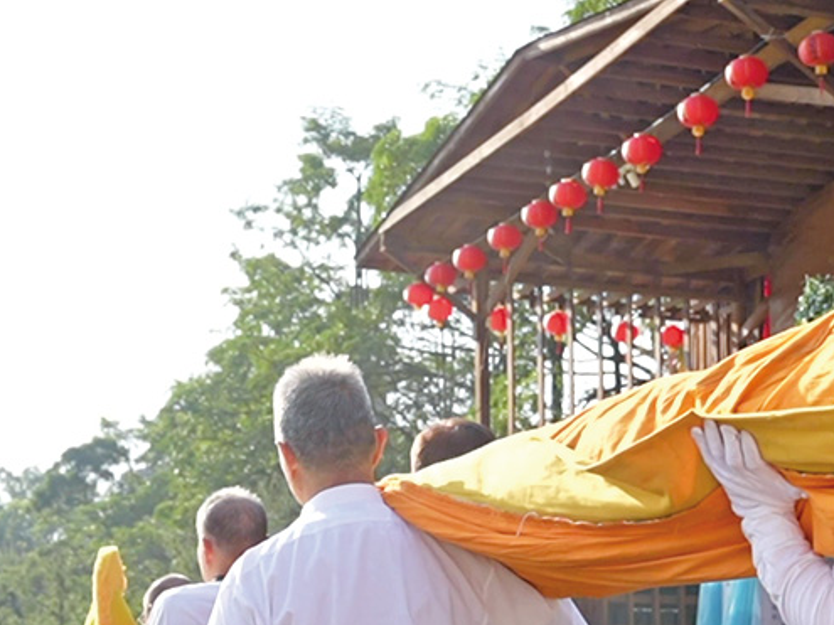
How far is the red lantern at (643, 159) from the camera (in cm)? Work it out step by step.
Opposite edges: (640, 133), (640, 186)
Real size ≈ 39.0 cm
Size in pixels = 186 - 133 = 53 px
Focal length ≈ 1980 px
Distance from the camera = focal length · real size / size in pixels = 1980 · 39.0 / 53 = 1457.0 cm
